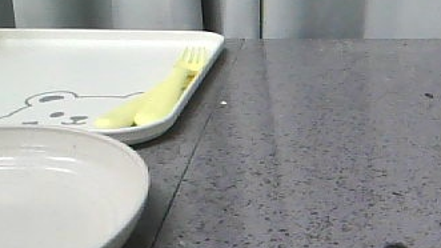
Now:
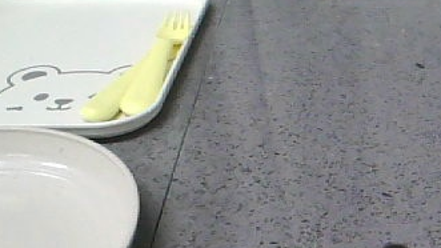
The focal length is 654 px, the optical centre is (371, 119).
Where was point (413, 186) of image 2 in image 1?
[424, 187]
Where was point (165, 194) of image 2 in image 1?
[175, 190]
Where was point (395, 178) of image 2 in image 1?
[405, 181]
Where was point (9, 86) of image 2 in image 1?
[27, 106]
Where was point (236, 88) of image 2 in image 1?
[248, 111]
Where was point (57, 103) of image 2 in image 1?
[72, 119]
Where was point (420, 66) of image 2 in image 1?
[429, 95]
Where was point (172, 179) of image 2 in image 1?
[182, 179]
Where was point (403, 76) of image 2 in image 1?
[412, 103]
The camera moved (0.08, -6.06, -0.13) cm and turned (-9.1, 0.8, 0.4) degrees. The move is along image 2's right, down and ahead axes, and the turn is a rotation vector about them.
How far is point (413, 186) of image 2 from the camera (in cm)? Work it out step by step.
Match in image 1: (424, 187)
Lens distortion: small
Without the rotation = (424, 187) rotated by (9.1, -0.8, -0.4) degrees = (415, 82)
Shift in y = 82 - 186 = -104 px
Pixels from centre = 82 - 119 = -37 px
Depth = (focal length · move down - pixels from centre · move ahead) / shift = (654 · (-6.06) - (-37) · (-0.13)) / (-104) = (-3963.24 - 4.81) / (-104) = -3968.05 / (-104) = 38.2 cm
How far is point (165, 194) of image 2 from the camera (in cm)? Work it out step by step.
Match in image 1: (175, 190)
Lens distortion: small
Without the rotation = (175, 190) rotated by (9.1, -0.8, -0.4) degrees = (166, 87)
Shift in y = 87 - 194 = -107 px
Pixels from centre = 87 - 119 = -32 px
Depth = (focal length · move down - pixels from centre · move ahead) / shift = (654 · (-6.06) - (-32) · (-0.13)) / (-107) = (-3963.24 - 4.16) / (-107) = -3967.4 / (-107) = 37.1 cm
